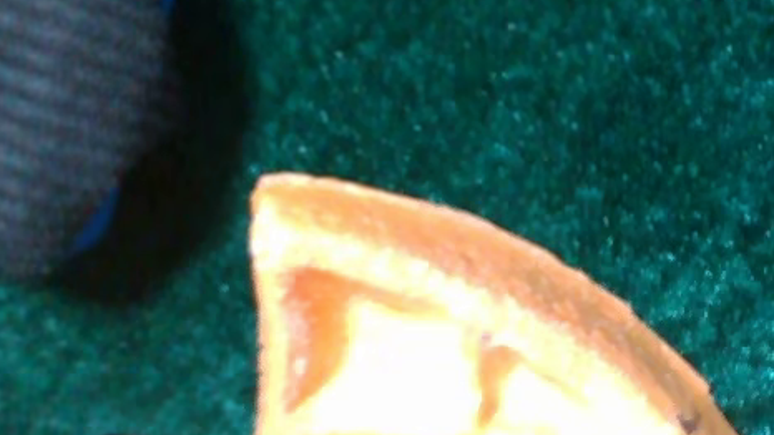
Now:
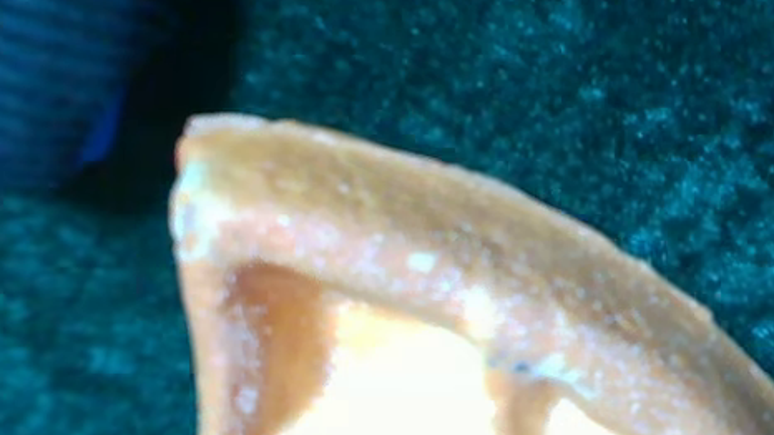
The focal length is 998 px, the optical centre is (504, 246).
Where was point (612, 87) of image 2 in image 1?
[609, 186]
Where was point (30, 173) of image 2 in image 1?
[26, 258]
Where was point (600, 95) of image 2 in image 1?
[597, 194]
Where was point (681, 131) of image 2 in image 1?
[676, 231]
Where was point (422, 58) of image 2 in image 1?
[423, 155]
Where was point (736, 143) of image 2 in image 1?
[730, 243]
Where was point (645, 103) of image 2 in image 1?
[641, 203]
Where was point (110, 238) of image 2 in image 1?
[98, 328]
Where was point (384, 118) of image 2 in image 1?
hidden
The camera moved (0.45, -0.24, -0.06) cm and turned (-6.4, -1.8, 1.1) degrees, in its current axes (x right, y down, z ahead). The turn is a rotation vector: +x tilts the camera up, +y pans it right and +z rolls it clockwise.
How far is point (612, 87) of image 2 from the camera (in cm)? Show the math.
Match in image 1: (609, 186)
Lens distortion: small
With the camera's turn undone = (609, 186) rotated by (6.4, 1.8, -1.1) degrees = (640, 70)
Disparity in x = 640 - 612 = 28 px
Pixels from centre = 640 - 504 = 136 px
Depth = (focal length * move right - pixels from centre * move ahead) / disparity = (998 * 0.45 - 136 * (-0.06)) / 28 = (449.1 - (-8.16)) / 28 = 457.26 / 28 = 16.3 cm
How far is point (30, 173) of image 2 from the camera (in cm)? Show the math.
Match in image 1: (26, 258)
Lens distortion: small
With the camera's turn undone = (26, 258) rotated by (6.4, 1.8, -1.1) degrees = (61, 156)
Disparity in x = 61 - 30 = 31 px
Pixels from centre = 61 - 504 = -443 px
Depth = (focal length * move right - pixels from centre * move ahead) / disparity = (998 * 0.45 - (-443) * (-0.06)) / 31 = (449.1 - 26.58) / 31 = 422.52 / 31 = 13.6 cm
